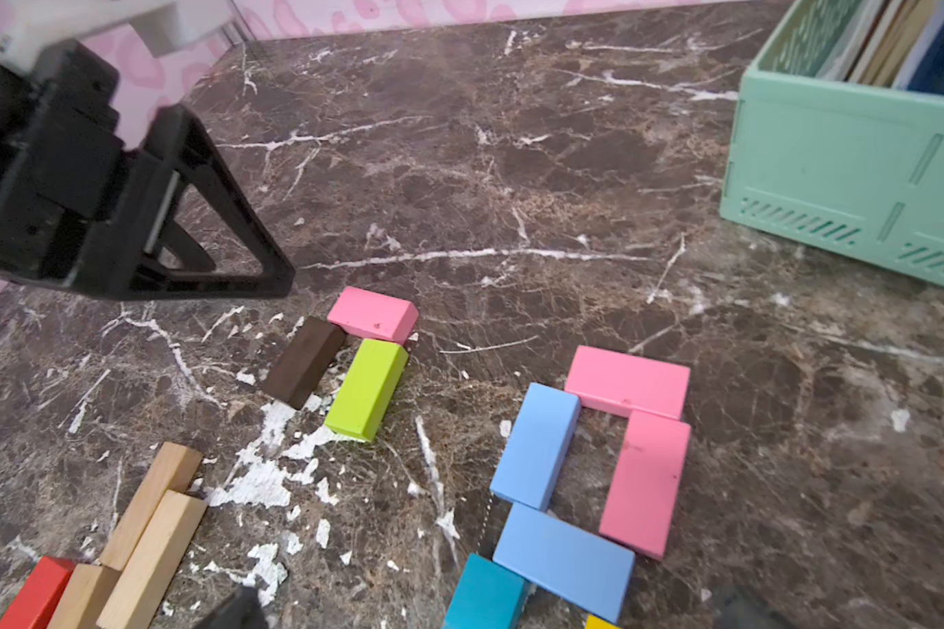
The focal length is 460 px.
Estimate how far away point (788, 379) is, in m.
0.238
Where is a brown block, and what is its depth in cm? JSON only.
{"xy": [175, 462], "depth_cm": 30.8}
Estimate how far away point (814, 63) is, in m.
0.302
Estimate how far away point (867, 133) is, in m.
0.207
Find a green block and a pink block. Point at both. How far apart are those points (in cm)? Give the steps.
Green block: at (363, 399), depth ≈ 29.0 cm
Pink block: at (651, 462), depth ≈ 22.3 cm
Offset across the image ≈ 15.9 cm
Depth offset = 29.0 - 22.3 = 6.7 cm
Distance = √(offset across the image² + depth offset²) = √(15.9² + 6.7²) = 17.3 cm
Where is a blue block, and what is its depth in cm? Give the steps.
Position in the image: (527, 471)
Edges: (516, 502), (556, 389)
Size in pixels = √((556 - 516)² + (502 - 389)²) = 120 px
Physical size ≈ 6.0 cm
Distance from the camera = focal length × physical size / size in pixels = 460 × 6.0 / 120 = 23.0 cm
